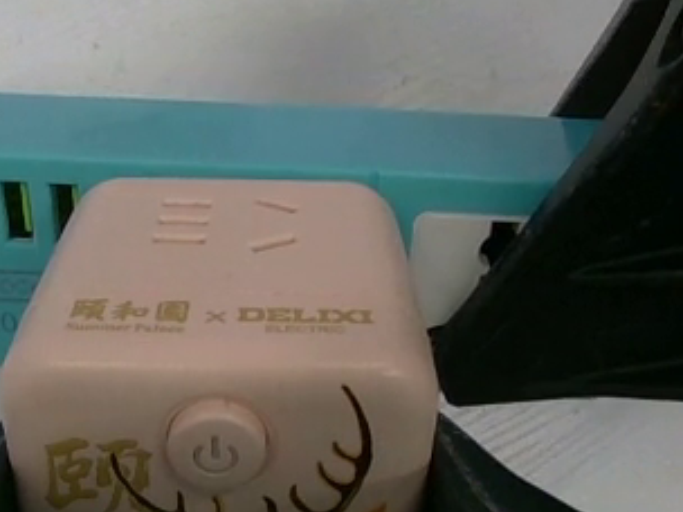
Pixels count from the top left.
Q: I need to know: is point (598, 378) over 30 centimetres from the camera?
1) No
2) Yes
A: 1
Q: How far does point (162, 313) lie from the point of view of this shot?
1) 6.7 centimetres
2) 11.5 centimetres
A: 2
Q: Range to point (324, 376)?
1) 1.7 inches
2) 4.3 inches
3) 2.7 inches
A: 2
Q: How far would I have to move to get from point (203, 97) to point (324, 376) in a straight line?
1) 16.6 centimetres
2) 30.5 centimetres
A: 1
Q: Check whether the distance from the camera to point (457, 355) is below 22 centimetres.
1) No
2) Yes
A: 2
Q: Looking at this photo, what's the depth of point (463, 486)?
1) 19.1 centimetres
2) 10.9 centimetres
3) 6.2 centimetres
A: 2
